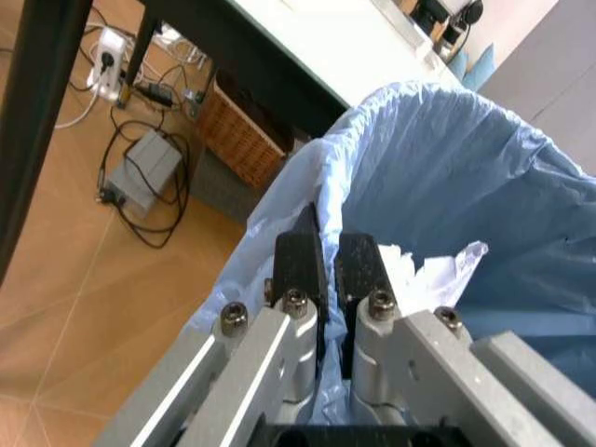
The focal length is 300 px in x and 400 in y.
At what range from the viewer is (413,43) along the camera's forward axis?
0.737 metres

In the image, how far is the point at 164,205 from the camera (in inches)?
40.45

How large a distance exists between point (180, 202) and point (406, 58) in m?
0.820

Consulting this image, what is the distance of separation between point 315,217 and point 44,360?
0.824 m

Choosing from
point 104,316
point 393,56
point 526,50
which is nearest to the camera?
point 393,56

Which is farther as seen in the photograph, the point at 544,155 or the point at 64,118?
the point at 64,118

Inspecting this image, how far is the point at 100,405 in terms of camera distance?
0.693m

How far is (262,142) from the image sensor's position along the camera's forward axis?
105.4 cm

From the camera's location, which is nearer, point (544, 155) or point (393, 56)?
point (544, 155)

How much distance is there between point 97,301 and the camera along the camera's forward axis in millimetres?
782

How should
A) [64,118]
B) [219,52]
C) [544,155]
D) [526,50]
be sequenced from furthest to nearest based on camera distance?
1. [526,50]
2. [64,118]
3. [219,52]
4. [544,155]

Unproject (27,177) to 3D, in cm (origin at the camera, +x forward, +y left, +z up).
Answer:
(38.1, 34.0, 4.3)

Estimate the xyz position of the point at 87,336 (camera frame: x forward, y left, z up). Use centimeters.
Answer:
(73.5, 51.2, -21.1)

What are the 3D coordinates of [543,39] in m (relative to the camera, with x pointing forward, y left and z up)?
(1.656, -1.378, 0.759)

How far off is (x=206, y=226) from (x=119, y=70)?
1.628ft

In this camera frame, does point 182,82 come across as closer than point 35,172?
No

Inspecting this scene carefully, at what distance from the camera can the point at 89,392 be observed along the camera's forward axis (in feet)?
2.268

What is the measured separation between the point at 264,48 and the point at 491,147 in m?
0.177

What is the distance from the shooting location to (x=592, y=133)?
1360 mm

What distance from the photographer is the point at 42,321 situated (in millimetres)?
697

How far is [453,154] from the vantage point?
0.206 m

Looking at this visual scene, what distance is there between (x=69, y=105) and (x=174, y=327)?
0.650 meters

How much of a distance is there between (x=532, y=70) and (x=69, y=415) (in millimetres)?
2281
